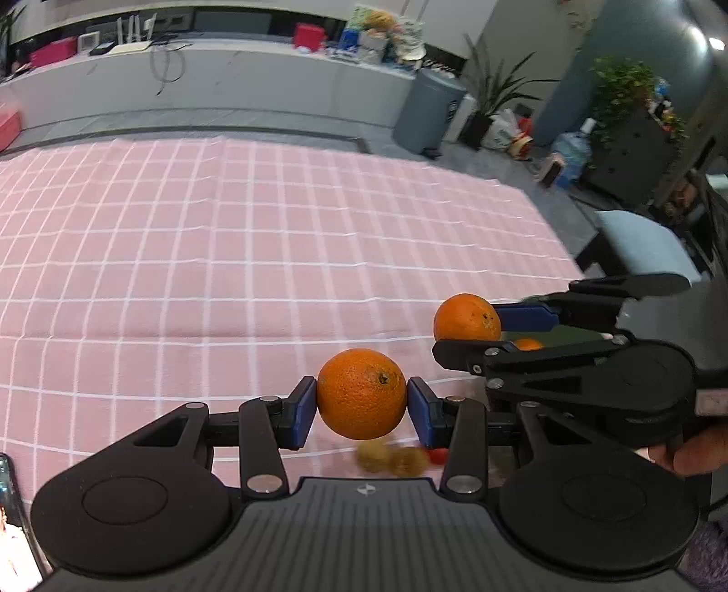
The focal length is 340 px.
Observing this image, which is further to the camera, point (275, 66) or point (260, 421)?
point (275, 66)

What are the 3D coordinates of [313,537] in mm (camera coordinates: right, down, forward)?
(-8, 36, 43)

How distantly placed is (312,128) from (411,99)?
18.94 inches

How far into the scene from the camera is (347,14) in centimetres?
123.3

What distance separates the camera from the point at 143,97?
1066mm

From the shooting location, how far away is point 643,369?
95 millimetres

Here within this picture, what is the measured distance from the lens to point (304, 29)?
46.63 inches

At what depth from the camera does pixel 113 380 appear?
20.5 cm

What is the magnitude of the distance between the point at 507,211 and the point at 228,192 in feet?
1.515

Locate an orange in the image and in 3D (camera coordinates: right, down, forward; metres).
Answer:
[362, 394], at (-0.002, 0.038, 0.139)

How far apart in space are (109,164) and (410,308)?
0.443 m

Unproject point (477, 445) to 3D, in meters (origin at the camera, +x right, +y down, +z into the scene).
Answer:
(0.028, 0.036, 0.077)

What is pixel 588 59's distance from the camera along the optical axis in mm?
1487

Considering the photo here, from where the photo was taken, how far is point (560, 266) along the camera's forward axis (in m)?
0.513

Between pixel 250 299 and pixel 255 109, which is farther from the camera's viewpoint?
pixel 255 109

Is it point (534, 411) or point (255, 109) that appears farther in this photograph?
point (255, 109)

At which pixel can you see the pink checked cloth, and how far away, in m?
[228,255], 0.312 m

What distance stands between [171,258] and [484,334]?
28.3 centimetres

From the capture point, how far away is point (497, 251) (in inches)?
18.28
